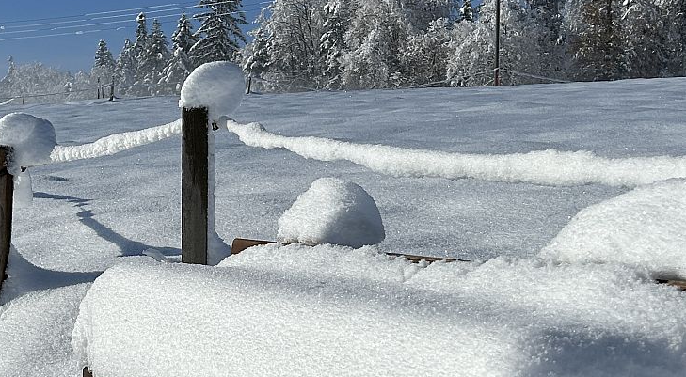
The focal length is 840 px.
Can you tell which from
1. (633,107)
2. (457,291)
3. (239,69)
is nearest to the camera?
(457,291)

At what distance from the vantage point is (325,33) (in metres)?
52.7

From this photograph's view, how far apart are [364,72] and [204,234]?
1835 inches

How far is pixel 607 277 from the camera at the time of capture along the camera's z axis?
1.54 metres

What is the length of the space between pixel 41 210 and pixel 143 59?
68.8 m

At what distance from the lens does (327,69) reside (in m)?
52.6

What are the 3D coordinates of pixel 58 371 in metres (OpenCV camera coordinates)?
(-1.09, 0.71, 3.09)

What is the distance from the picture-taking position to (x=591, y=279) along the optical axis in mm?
1559

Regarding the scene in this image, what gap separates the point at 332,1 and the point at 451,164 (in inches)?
1949

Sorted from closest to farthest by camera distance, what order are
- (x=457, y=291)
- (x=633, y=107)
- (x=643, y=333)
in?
(x=643, y=333)
(x=457, y=291)
(x=633, y=107)

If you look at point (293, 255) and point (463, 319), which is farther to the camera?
point (293, 255)

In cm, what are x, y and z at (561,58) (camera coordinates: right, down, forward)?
(1124, -700, 4802)

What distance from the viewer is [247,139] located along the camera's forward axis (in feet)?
10.1

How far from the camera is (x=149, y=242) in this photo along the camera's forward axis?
4.94 meters

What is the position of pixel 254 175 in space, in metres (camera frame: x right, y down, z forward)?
(-0.74, -0.11, 6.82)

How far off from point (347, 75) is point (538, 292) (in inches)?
1902

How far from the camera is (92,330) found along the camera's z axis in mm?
2382

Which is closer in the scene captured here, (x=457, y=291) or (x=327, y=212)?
(x=457, y=291)

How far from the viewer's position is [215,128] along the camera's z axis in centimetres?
314

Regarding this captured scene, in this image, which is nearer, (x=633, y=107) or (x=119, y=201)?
(x=119, y=201)

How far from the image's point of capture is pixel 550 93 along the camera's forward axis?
15.6 m

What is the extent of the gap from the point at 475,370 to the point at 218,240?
2246mm

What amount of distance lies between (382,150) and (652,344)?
1.39m
